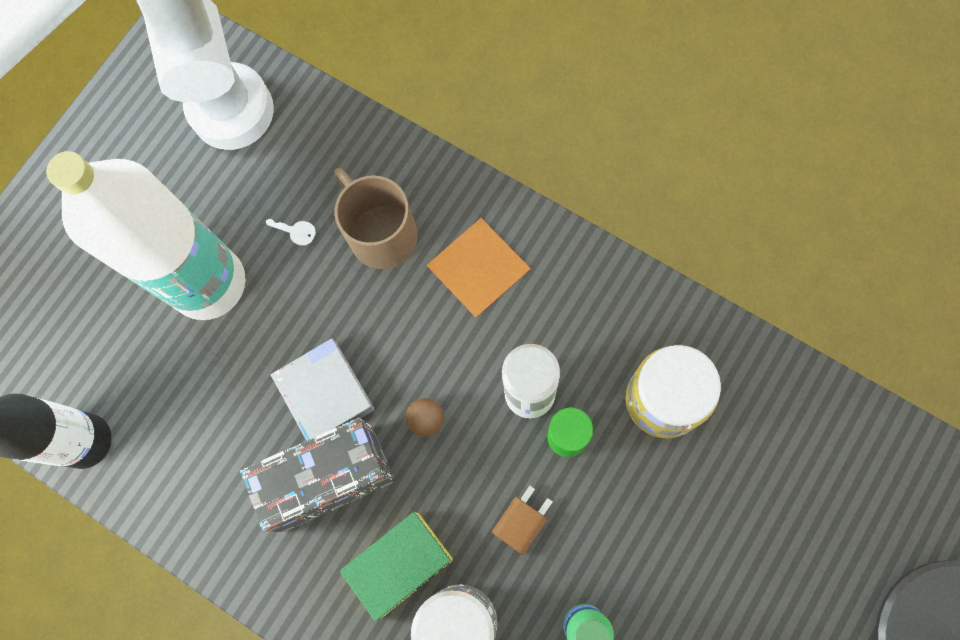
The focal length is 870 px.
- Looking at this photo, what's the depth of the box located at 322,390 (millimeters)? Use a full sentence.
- From where the picture was taken, the box located at 322,390 is about 916 mm away.
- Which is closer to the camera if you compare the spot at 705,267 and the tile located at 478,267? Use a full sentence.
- Weighing the spot at 705,267 against the tile located at 478,267 for camera distance, the nearer is the tile located at 478,267.
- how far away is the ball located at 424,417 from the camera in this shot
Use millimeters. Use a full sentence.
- Along the camera's viewing axis, the ball located at 424,417 is 891 mm out.
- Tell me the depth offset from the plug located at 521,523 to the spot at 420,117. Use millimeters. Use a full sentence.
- The spot at 420,117 is more remote from the camera than the plug located at 521,523 by 1147 mm.
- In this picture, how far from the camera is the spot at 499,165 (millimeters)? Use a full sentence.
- The camera's distance to the spot at 499,165 comes out to 1991 mm.
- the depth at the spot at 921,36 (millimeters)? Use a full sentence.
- Along the camera's viewing axis, the spot at 921,36 is 2016 mm out.
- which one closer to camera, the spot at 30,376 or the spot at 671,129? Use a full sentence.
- Between the spot at 30,376 and the spot at 671,129, the one more in the foreground is the spot at 30,376.
